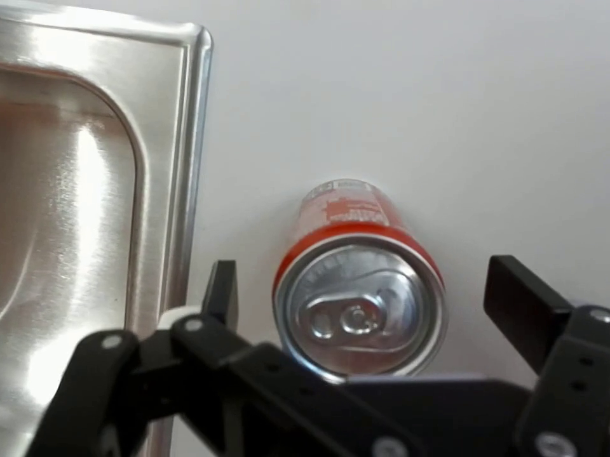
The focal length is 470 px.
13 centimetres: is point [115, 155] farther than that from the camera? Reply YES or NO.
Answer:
YES
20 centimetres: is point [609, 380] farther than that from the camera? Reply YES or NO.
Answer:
NO
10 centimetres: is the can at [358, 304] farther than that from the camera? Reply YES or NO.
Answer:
YES
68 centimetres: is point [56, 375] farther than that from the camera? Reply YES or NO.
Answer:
NO
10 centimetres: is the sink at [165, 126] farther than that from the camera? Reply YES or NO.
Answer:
YES
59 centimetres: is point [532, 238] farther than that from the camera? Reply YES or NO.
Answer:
NO
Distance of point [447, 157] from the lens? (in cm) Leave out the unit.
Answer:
23.9
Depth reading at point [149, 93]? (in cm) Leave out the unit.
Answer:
23.2
